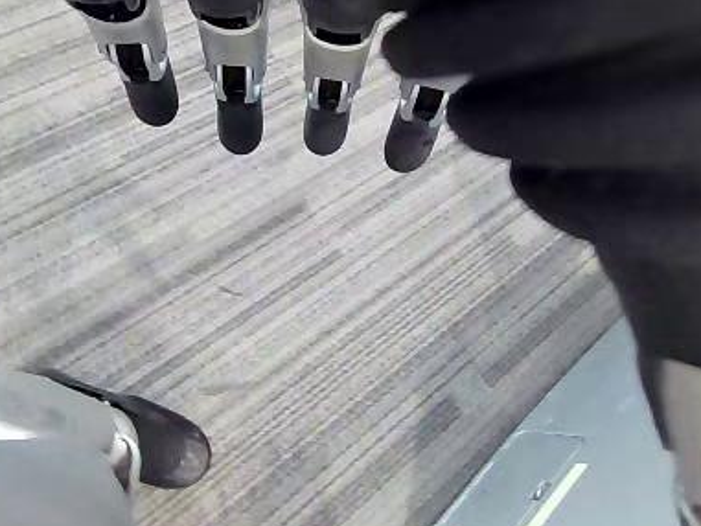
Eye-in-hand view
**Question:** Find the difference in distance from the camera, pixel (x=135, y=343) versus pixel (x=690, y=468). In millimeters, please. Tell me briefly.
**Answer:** Roughly 451 millimetres.

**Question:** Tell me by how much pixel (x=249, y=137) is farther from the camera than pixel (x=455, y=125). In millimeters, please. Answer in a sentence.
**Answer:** Pixel (x=249, y=137) is farther by 102 millimetres.

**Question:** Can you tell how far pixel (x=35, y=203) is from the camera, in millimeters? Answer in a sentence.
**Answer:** I'd say 520 millimetres.

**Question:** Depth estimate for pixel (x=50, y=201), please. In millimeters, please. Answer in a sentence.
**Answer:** The depth is 525 millimetres.

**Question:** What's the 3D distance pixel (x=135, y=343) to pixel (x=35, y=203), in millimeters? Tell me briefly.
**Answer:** Roughly 163 millimetres in a straight line.

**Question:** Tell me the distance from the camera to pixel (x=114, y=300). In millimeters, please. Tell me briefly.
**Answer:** Approximately 534 millimetres.

